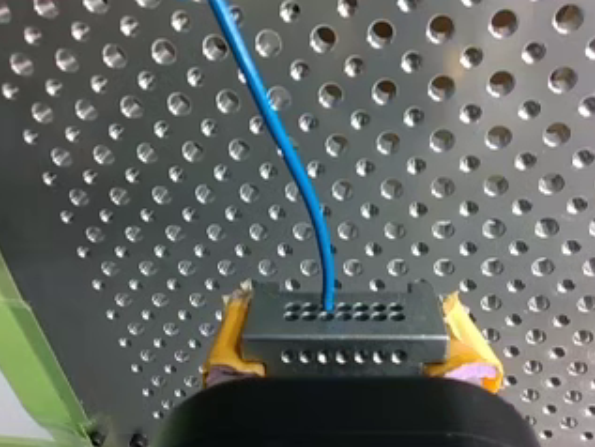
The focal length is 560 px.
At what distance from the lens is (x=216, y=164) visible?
237 mm

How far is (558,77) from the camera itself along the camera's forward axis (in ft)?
0.629

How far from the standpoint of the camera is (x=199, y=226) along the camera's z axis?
0.257 metres

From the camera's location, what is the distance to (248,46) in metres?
0.206

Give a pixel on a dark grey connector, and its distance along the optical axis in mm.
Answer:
[346, 323], 109 mm

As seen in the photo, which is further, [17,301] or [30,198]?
[17,301]

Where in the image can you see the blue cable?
(280, 139)

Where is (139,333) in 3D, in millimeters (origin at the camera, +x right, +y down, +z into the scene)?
(-84, 59, 307)

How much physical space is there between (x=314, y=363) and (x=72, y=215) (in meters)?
0.198

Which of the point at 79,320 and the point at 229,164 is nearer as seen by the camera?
the point at 229,164

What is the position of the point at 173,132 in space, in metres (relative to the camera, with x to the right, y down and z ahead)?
(-0.050, -0.037, 0.233)

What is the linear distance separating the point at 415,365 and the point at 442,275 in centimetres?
14.5

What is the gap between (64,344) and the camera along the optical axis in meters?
0.324

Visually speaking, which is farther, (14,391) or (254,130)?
(14,391)

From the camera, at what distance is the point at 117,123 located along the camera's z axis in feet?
0.774

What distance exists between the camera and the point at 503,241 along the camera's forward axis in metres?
0.229

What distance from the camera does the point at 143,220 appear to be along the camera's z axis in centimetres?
26.2

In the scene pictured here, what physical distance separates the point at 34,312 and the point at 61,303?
20mm

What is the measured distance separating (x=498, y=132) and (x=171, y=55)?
0.411ft
